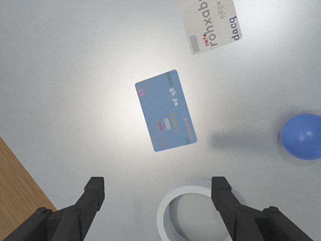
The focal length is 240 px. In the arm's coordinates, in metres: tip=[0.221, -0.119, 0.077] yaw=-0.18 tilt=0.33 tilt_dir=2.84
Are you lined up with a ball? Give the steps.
Ball: at (302, 136)
Where the gripper would land: (192, 146)
Offset right in the picture ≈ 0.102 m
Offset up in the picture ≈ 0.027 m
Picture right, in the arm's axes = (cos(yaw), sin(yaw)) = (cos(-0.18), sin(-0.18)) = (0.984, -0.179)
Picture up, in the arm's axes = (-sin(yaw), cos(yaw)) = (0.179, 0.984)
Move = offset right × picture right + offset up × picture up = 0.102 × (0.984, -0.179) + 0.027 × (0.179, 0.984) = (0.105, 0.008) m
New position = tip + move = (0.221, -0.119) + (0.105, 0.008) = (0.326, -0.111) m
Length of the move = √(0.105² + 0.008²) = 0.105 m
Lined up (within 0.02 m)? 0.105 ≥ 0.02, so no
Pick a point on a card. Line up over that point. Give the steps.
Card: at (165, 111)
Where the gripper would land: (192, 146)
Offset right in the picture ≈ -0.031 m
Offset up in the picture ≈ 0.040 m
Picture right, in the arm's axes = (cos(yaw), sin(yaw)) = (cos(-0.18), sin(-0.18)) = (0.984, -0.179)
Picture up, in the arm's axes = (-sin(yaw), cos(yaw)) = (0.179, 0.984)
Move = offset right × picture right + offset up × picture up = -0.031 × (0.984, -0.179) + 0.040 × (0.179, 0.984) = (-0.023, 0.045) m
New position = tip + move = (0.221, -0.119) + (-0.023, 0.045) = (0.198, -0.074) m
Length of the move = √((-0.023)² + 0.045²) = 0.051 m
Lined up to begin with (within 0.02 m)? 0.051 ≥ 0.02, so no
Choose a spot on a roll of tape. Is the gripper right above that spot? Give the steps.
Roll of tape: at (175, 191)
Where the gripper would land: (192, 146)
Offset right in the picture ≈ -0.013 m
Offset up in the picture ≈ -0.045 m
Picture right, in the arm's axes = (cos(yaw), sin(yaw)) = (cos(-0.18), sin(-0.18)) = (0.984, -0.179)
Picture up, in the arm's axes = (-sin(yaw), cos(yaw)) = (0.179, 0.984)
Move = offset right × picture right + offset up × picture up = -0.013 × (0.984, -0.179) + (-0.045) × (0.179, 0.984) = (-0.021, -0.042) m
New position = tip + move = (0.221, -0.119) + (-0.021, -0.042) = (0.200, -0.161) m
Length of the move = √((-0.021)² + (-0.042)²) = 0.047 m
Lined up (within 0.02 m)? 0.047 ≥ 0.02, so no
